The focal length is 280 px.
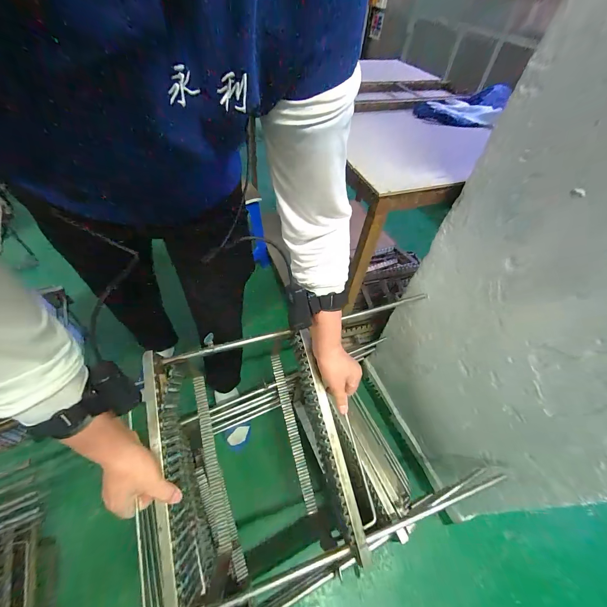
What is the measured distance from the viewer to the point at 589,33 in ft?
1.14

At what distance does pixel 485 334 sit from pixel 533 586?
78.5cm

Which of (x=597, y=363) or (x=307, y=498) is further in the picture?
(x=307, y=498)

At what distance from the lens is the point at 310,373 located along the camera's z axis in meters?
0.53

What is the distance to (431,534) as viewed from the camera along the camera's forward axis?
0.89m

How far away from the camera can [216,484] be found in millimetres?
634

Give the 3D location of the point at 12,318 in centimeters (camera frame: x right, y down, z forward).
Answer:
(-26.5, 1.4, 25.8)

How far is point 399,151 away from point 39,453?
135.6 centimetres

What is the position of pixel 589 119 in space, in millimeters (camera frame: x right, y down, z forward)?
(368, -236, 363)

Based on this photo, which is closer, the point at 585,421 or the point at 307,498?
the point at 585,421

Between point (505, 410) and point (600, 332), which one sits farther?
point (505, 410)

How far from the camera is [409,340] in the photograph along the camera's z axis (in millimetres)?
797

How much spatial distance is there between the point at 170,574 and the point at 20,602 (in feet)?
1.63

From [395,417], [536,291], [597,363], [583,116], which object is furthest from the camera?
[395,417]

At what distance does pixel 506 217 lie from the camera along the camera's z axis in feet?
1.59

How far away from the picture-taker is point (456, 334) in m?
0.65

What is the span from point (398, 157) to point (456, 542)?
3.864ft

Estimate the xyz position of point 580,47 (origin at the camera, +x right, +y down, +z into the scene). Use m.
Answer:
(0.350, -0.323, 0.358)

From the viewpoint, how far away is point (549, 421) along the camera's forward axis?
0.49 metres

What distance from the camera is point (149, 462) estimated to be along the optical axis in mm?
408

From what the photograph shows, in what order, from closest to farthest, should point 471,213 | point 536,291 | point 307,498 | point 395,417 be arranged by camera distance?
point 536,291
point 471,213
point 307,498
point 395,417

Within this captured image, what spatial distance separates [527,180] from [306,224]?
36.4cm

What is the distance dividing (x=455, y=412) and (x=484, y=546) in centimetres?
52.4
